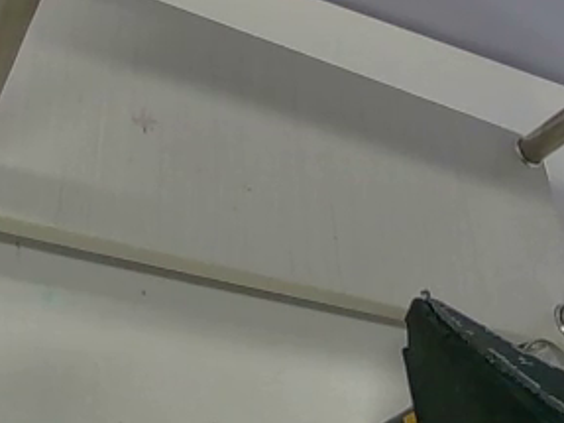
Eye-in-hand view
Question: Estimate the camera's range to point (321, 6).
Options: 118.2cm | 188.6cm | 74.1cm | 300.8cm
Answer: 74.1cm

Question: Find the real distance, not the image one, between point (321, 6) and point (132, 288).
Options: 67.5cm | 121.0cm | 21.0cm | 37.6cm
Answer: 37.6cm

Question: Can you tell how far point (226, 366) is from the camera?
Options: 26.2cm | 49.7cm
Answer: 49.7cm

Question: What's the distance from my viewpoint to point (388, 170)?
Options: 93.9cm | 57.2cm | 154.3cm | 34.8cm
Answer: 57.2cm

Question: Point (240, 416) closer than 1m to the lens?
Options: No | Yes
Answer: Yes

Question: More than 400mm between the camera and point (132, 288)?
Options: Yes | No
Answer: Yes

